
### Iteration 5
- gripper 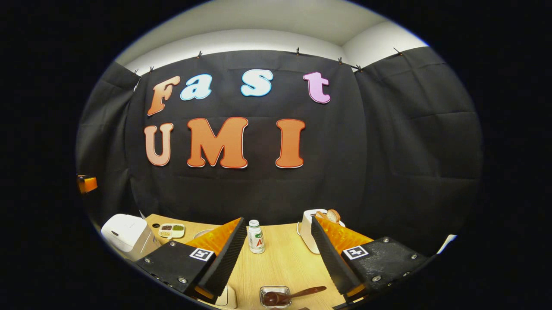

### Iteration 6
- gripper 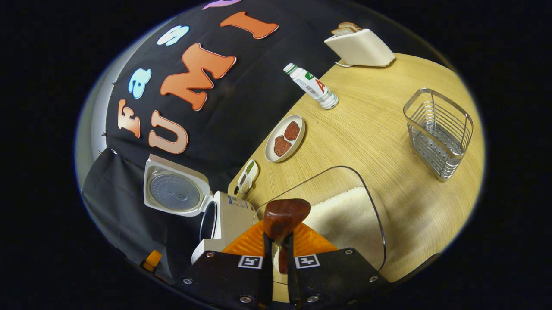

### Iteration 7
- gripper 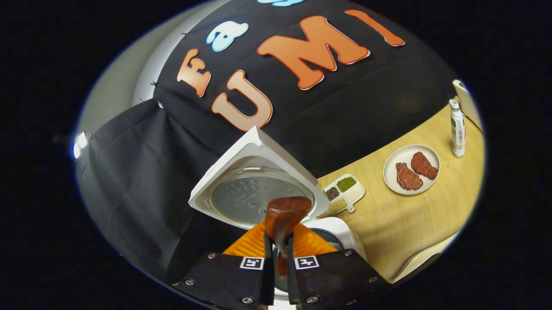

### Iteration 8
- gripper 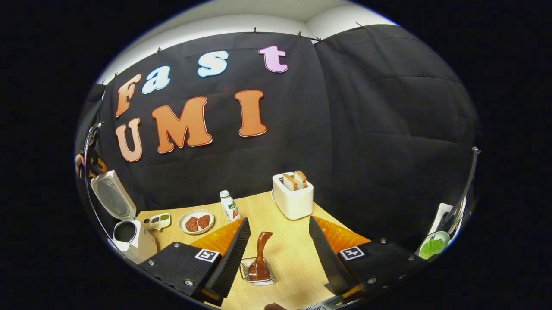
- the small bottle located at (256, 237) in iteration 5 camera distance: 43.5 centimeters
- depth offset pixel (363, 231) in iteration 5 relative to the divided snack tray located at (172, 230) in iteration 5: 22.7 centimeters
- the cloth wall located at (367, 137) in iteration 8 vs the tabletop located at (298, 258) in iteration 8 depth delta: 33.1 centimeters
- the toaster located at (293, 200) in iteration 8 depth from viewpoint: 49.6 centimeters
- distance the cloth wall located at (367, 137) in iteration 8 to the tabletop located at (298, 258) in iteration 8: 74.0 centimeters
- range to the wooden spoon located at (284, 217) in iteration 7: 8.6 centimeters
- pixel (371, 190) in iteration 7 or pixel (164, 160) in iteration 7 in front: Pixel (371, 190) in iteration 7
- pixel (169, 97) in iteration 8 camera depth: 55.8 centimeters
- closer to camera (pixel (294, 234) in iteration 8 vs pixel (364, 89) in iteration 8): Pixel (294, 234) in iteration 8
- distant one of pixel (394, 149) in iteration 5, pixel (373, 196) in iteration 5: Pixel (373, 196) in iteration 5
